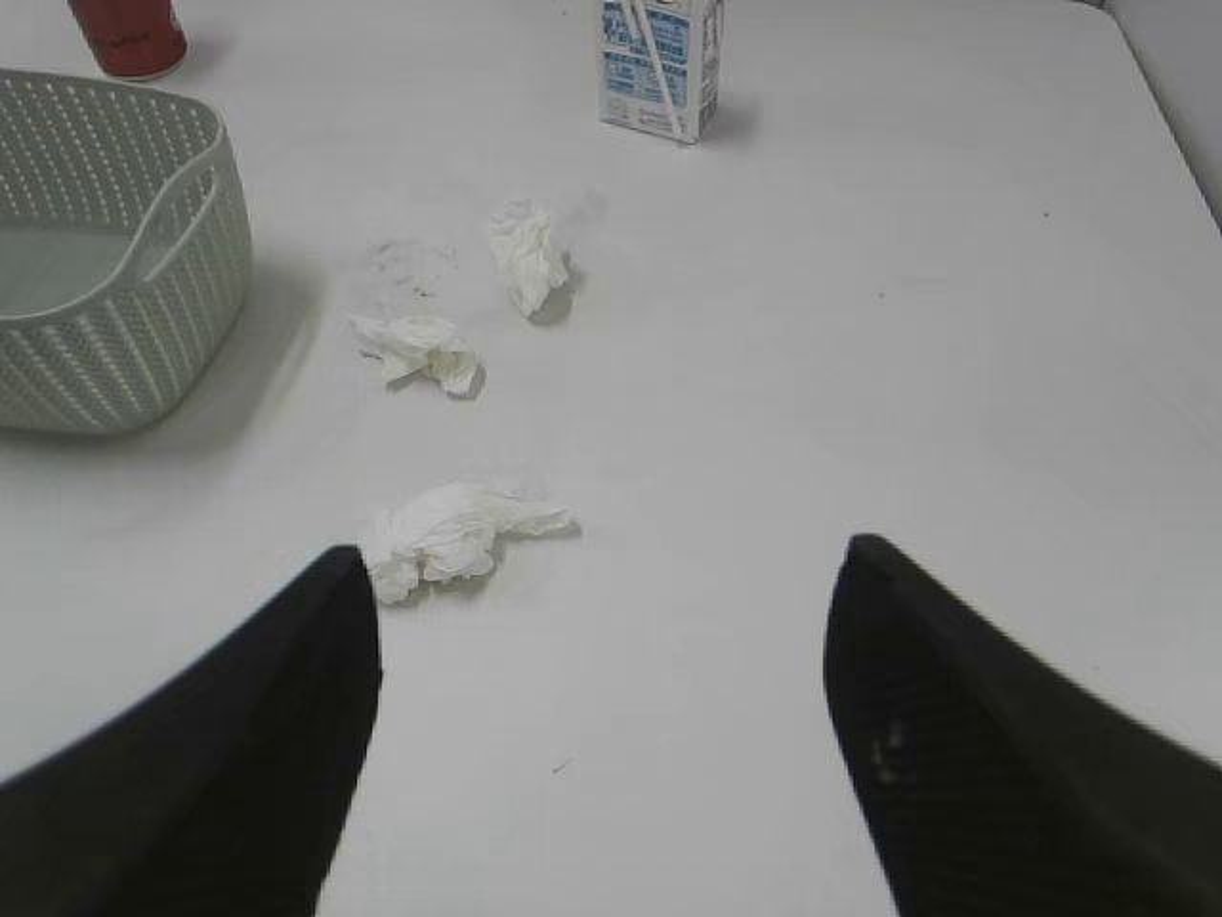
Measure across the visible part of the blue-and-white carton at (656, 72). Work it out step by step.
Physical span ≈ 6.6 cm
Opposite edges: (600, 72), (718, 72)
Span in pixels = 718 - 600 = 118 px
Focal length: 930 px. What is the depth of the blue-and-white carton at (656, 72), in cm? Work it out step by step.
Distance = focal length * physical span / span in pixels = 930 * 6.6 / 118 = 52.0 cm
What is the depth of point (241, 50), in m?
0.621
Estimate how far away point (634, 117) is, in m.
0.537
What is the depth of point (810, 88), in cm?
56.2
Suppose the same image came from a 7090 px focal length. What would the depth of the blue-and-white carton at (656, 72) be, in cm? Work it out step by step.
Distance = focal length * physical span / span in pixels = 7090 * 6.6 / 118 = 396.6 cm
